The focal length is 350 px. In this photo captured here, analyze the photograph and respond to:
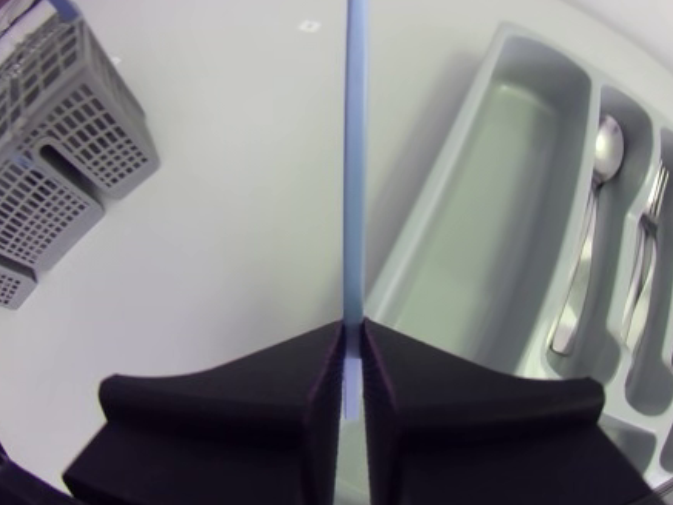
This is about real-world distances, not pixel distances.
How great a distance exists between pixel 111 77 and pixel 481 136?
0.28 metres

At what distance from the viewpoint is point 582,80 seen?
194mm

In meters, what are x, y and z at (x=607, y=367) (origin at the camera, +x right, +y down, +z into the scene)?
(0.152, 0.068, 0.147)

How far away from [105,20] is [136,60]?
0.588 feet

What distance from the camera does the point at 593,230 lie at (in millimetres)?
208

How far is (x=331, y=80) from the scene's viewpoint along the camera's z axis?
0.27 metres

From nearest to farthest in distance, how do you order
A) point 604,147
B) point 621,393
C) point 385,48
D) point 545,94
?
point 621,393 < point 604,147 < point 545,94 < point 385,48

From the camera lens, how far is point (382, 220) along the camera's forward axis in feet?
0.74

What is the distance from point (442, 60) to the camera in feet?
0.88

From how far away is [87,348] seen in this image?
208 millimetres

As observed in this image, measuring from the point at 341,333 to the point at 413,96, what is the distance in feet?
0.74

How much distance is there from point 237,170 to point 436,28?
0.23 meters

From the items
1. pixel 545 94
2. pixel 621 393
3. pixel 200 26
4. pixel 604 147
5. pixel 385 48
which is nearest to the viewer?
pixel 621 393

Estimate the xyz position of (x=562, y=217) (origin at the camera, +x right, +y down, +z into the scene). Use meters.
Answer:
(0.131, -0.019, 0.172)

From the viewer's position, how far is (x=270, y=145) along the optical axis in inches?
9.77

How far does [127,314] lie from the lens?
0.21m

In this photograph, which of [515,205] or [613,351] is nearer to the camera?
[613,351]

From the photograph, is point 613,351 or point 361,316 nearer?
point 361,316

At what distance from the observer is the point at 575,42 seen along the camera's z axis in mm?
279

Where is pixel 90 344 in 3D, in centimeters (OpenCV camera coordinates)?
(-18.6, 7.0, 20.9)

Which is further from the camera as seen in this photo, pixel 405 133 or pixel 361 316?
pixel 405 133

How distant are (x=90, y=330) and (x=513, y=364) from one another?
281 mm

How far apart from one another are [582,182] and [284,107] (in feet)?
0.73
